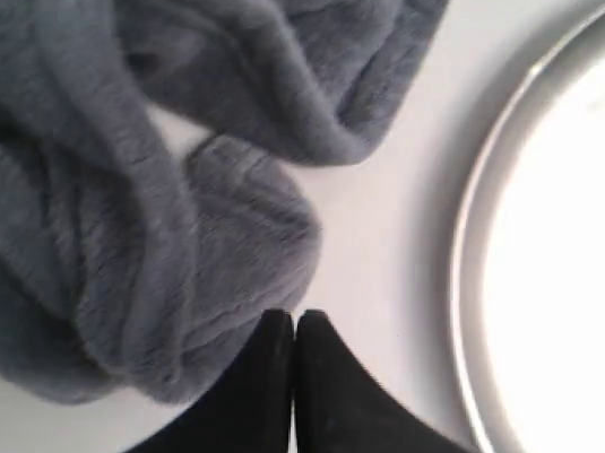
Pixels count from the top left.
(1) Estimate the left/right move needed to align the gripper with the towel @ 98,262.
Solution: 6.3 centimetres left
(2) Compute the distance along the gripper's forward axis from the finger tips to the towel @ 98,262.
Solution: ~6.8 centimetres
